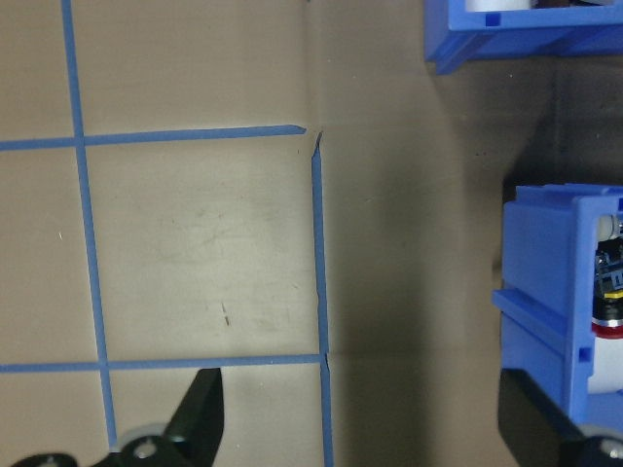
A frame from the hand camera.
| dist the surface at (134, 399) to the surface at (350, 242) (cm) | 29 |
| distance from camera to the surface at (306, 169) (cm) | 46 |
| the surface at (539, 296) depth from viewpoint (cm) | 35 |
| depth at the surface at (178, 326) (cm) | 48 |
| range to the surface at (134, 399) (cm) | 50 |
